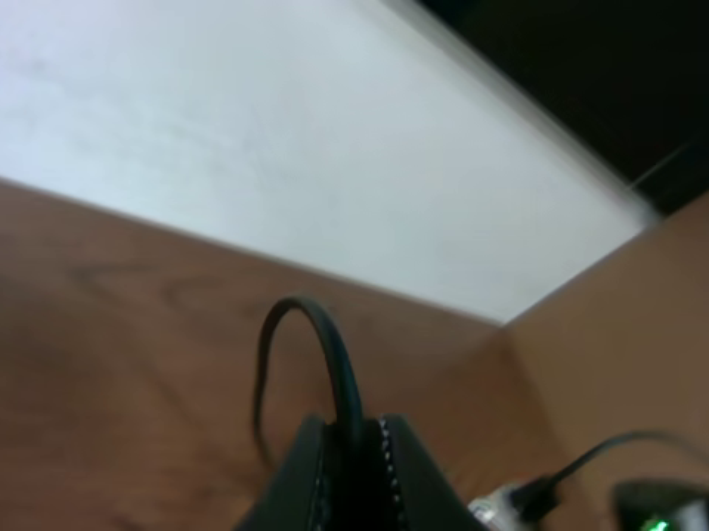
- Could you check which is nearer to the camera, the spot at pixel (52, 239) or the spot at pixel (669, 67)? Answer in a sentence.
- Between the spot at pixel (52, 239) and the spot at pixel (669, 67), the one that comes first in depth is the spot at pixel (52, 239).
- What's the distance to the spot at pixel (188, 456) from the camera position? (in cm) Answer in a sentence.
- Along the camera's viewing axis, the spot at pixel (188, 456) is 45.4 cm out.
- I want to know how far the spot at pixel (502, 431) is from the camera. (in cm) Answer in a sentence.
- Along the camera's viewing axis, the spot at pixel (502, 431) is 84.5 cm out.
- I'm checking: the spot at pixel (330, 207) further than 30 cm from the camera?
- yes
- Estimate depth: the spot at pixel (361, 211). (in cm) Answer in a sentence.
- Measured from the camera, the spot at pixel (361, 211) is 68.7 cm away.
